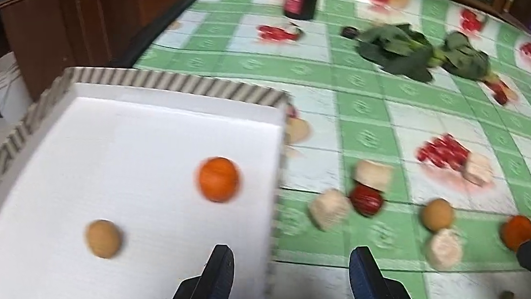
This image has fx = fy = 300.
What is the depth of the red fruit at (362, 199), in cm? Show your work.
Real size ≈ 2.7 cm
Edges: (349, 194), (381, 208)
Size in the image = √((381 - 349)² + (208 - 194)²) = 35 px
Distance from the camera = focal length × real size / size in the image = 300 × 2.7 / 35 = 23.1 cm
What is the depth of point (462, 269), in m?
0.20
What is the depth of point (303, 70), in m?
0.34
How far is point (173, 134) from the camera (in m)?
0.24
